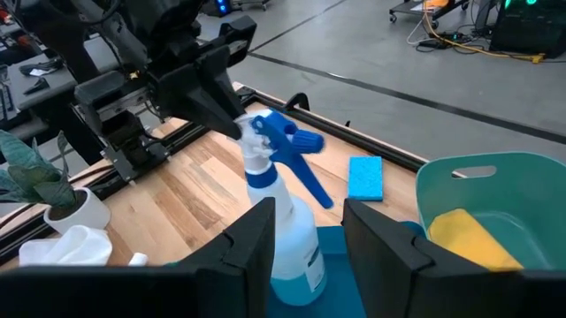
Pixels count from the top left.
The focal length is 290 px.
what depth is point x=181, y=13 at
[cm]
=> Around 23.3 centimeters
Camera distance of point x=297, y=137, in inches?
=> Around 8.4 inches
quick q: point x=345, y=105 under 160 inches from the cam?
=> Yes
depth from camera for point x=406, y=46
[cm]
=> Around 285.0 centimeters
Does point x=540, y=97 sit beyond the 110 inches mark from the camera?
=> No
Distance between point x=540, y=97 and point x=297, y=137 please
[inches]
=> Around 97.0 inches
